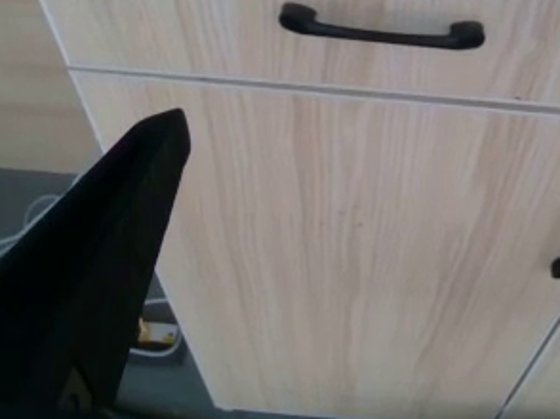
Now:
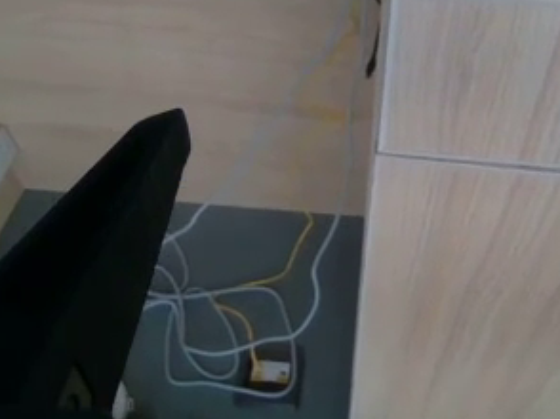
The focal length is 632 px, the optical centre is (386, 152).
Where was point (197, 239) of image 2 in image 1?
hidden
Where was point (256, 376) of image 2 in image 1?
[143, 337]
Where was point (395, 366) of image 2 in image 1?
[205, 303]
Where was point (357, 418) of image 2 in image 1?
[204, 368]
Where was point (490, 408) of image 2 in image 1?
[317, 349]
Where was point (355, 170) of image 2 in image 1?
hidden
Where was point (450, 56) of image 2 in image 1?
out of view
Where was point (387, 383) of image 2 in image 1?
[209, 323]
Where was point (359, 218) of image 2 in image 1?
hidden
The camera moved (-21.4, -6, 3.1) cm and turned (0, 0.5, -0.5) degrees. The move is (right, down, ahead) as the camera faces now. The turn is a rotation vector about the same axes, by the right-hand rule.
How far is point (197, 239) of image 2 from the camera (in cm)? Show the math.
Same point in image 1: hidden, so can't triangulate
Depth by eye ~ 119.1 cm
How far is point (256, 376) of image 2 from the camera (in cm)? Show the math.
Same point in image 1: (143, 337)
Lens distortion: small
Without the rotation = (143, 337) rotated by (0, -0.5, 0.5) degrees = (135, 335)
Shift in x = 135 - 256 = -121 px
Pixels from centre = 135 - 386 = -251 px
Depth = (focal length * move right - pixels from centre * move ahead) / shift = (632 * (-21.4) - (-251) * 3.1) / (-121) = (-13524.8 - (-778.1)) / (-121) = -12746.7 / (-121) = 105.3 cm
